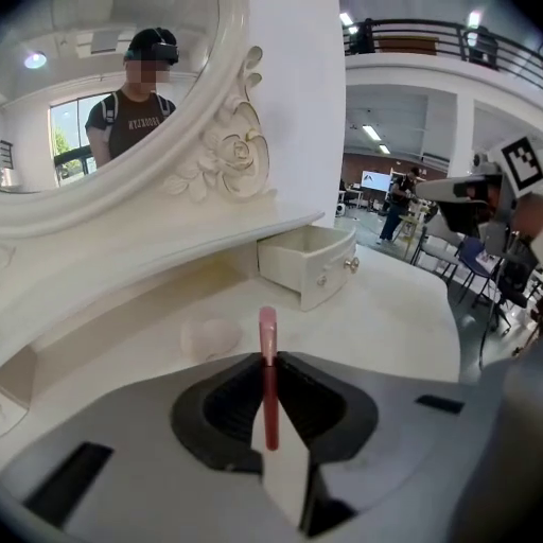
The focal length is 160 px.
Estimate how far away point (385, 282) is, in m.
0.245
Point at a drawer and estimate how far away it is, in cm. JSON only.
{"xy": [311, 261], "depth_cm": 16.9}
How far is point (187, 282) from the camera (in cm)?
24.8
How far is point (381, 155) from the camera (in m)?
3.223
